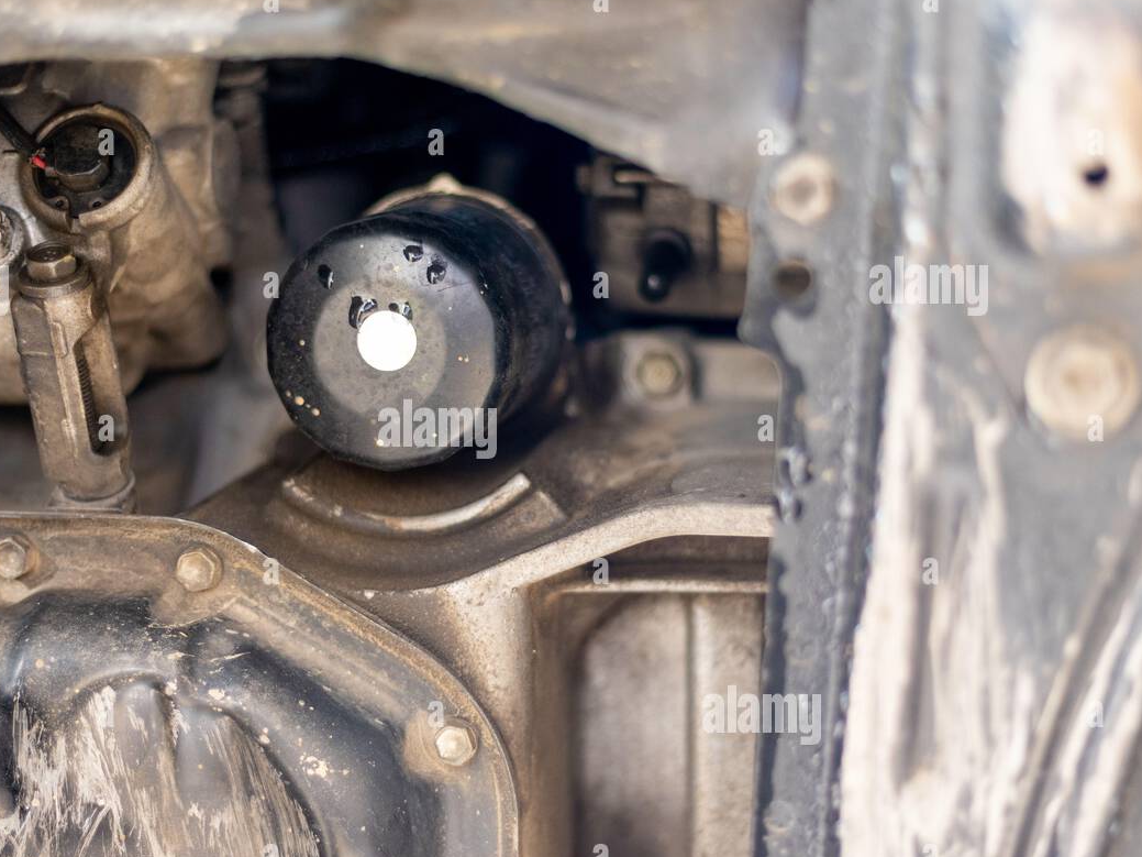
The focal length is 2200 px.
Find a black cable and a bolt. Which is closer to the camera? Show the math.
Black cable: at (3, 118), depth ≈ 70.1 cm
Bolt: at (1082, 382), depth ≈ 52.9 cm
Comparison: 52.9 < 70.1
Closer: bolt
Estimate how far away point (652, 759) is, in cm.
77.0
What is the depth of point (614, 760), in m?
0.770
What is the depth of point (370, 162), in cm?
85.1
